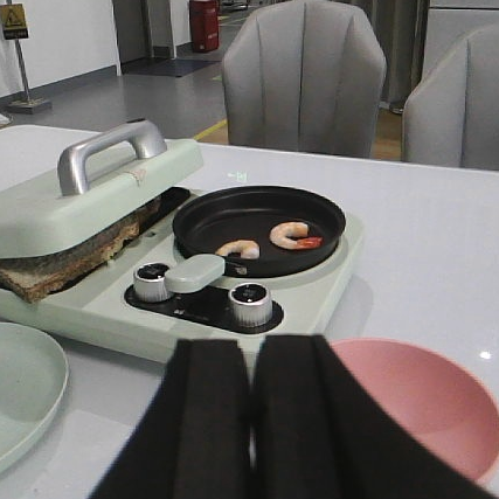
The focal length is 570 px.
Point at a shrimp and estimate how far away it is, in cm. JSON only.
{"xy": [247, 248], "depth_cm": 51.7}
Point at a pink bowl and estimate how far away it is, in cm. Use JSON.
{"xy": [431, 396], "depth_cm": 39.5}
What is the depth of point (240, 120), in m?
1.78
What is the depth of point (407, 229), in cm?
68.9
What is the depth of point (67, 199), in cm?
46.7
